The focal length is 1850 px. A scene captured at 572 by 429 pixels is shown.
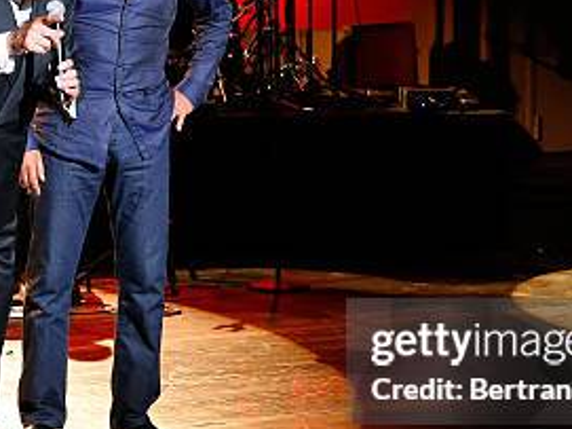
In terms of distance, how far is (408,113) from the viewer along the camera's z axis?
33.5 ft

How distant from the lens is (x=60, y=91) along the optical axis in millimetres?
5008

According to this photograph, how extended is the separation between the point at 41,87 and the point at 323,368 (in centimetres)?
227

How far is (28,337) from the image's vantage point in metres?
5.61

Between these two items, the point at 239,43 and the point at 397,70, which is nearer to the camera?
the point at 239,43

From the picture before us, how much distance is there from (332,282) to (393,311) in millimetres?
851

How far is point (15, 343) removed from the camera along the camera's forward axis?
753cm

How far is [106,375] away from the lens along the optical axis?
272 inches

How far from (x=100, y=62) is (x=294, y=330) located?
8.15 feet

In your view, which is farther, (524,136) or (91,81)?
(524,136)

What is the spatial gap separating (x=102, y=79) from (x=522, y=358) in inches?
96.9

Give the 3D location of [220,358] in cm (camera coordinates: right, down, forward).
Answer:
(-25, 56, 722)

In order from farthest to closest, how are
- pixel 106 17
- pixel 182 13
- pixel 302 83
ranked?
1. pixel 302 83
2. pixel 182 13
3. pixel 106 17

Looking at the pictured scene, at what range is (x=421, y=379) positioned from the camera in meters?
6.94

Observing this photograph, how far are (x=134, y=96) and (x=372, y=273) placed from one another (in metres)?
3.96

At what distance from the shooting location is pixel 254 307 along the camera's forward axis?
8413 mm

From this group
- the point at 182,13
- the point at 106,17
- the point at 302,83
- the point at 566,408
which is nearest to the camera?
the point at 106,17

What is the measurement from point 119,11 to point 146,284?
32.9 inches

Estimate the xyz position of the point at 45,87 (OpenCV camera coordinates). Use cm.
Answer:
(-67, -35, 514)

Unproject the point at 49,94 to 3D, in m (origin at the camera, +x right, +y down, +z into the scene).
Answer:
(-0.66, -0.33, 5.13)

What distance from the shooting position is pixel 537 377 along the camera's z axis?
6.99 meters

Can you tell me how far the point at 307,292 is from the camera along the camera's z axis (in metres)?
8.83

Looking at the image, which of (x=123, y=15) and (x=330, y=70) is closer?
(x=123, y=15)
